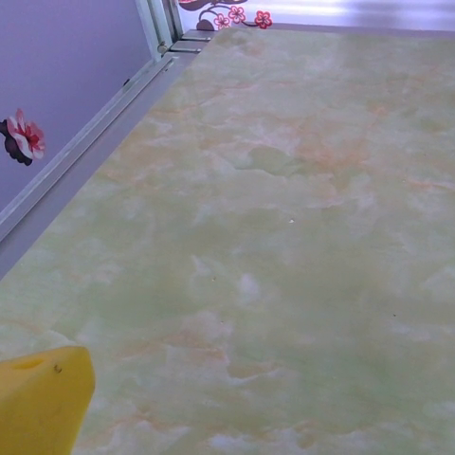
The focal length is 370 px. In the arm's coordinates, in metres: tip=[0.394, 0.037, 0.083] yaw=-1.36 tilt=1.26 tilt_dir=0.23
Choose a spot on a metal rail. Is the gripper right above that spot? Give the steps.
Metal rail: pixel (55, 180)
Going straight down, the gripper lands at: (285, 422)
Gap right in the image ≈ -0.174 m
Gap up in the image ≈ 0.170 m
Image right, in the arm's axes = (cos(yaw), sin(yaw)) = (cos(-1.36), sin(-1.36)) = (0.209, -0.978)
Image up, in the arm's axes = (-sin(yaw), cos(yaw)) = (0.978, 0.209)
Move = gap right × image right + gap up × image up = -0.174 × (0.209, -0.978) + 0.170 × (0.978, 0.209) = (0.130, 0.206) m
New position = tip + move = (0.394, 0.037) + (0.130, 0.206) = (0.524, 0.243) m
Length of the move = √(0.130² + 0.206²) = 0.244 m
Lined up (within 0.02 m)? 0.244 ≥ 0.02, so no
